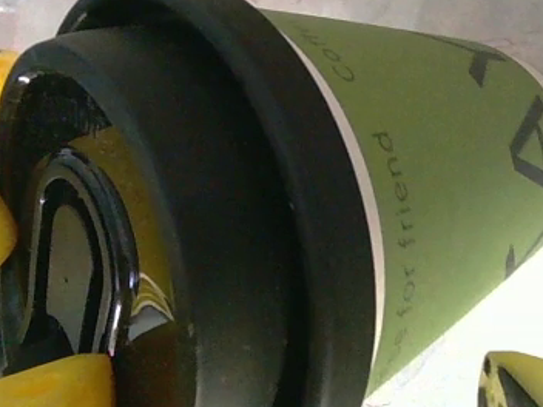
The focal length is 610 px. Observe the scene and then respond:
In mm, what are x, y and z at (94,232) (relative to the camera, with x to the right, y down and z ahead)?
(-28, 4, 96)

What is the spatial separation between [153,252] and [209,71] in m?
0.026

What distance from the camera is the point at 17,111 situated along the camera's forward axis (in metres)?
0.108

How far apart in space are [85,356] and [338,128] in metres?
0.049

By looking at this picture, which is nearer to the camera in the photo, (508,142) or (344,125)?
(344,125)

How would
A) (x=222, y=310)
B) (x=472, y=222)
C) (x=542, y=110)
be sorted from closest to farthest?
(x=222, y=310), (x=472, y=222), (x=542, y=110)

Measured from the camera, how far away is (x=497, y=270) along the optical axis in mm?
121

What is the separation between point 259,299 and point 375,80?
4.2 cm

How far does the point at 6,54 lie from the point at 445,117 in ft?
0.435

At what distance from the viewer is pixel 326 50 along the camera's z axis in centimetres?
9.7

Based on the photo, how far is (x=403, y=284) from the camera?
9.1 centimetres

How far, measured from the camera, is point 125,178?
0.087 meters

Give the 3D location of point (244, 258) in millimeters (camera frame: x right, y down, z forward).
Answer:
(-3, 7, 77)

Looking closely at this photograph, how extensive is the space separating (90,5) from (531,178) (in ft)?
0.310

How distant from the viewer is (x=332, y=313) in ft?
0.256

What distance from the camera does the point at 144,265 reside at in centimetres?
8.6

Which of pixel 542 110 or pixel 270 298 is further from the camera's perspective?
pixel 542 110

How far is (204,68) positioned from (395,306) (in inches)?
1.75

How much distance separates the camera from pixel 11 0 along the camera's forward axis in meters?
0.419

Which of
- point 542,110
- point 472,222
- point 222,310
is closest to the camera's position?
point 222,310

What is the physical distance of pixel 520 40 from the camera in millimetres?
157

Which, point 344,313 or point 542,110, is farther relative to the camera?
point 542,110

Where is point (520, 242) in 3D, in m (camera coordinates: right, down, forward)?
(0.053, 0.008, 0.127)
